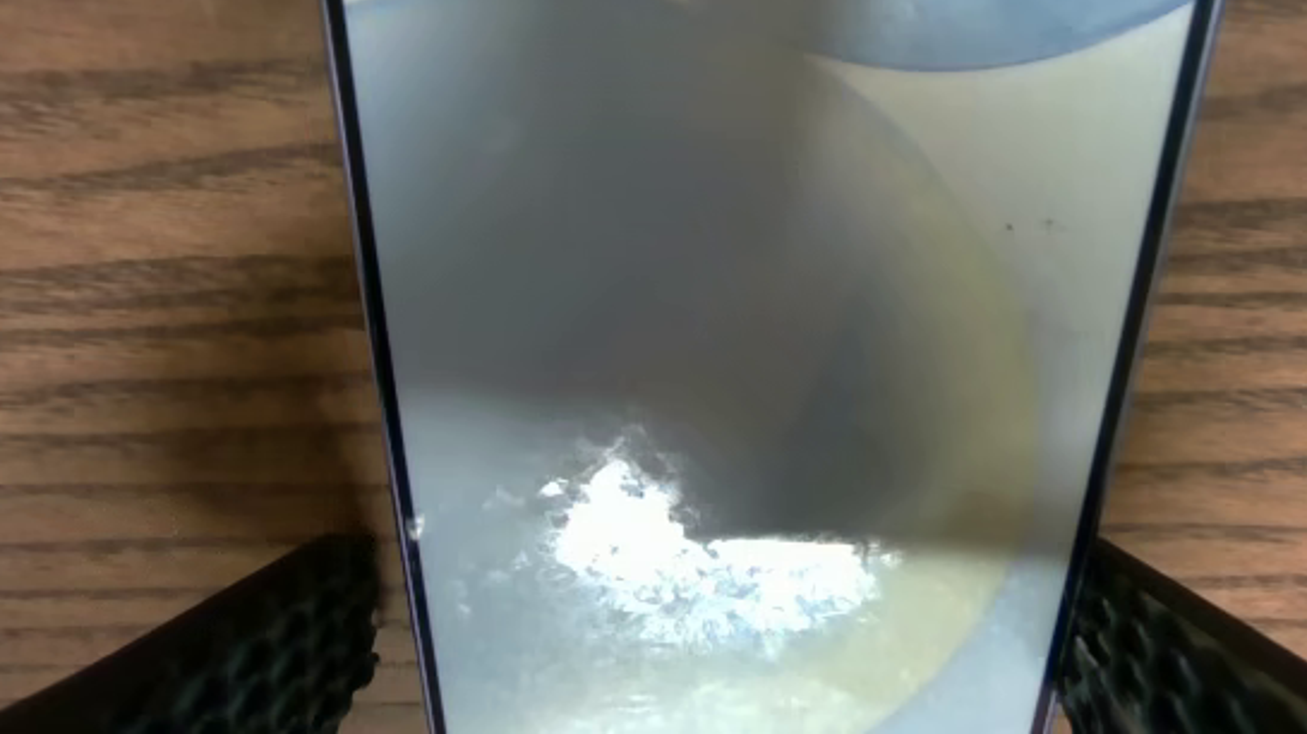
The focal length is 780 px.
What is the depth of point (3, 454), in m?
0.091
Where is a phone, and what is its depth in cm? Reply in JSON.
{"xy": [766, 111], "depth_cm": 7.0}
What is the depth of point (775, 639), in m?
0.091
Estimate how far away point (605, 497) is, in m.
0.084
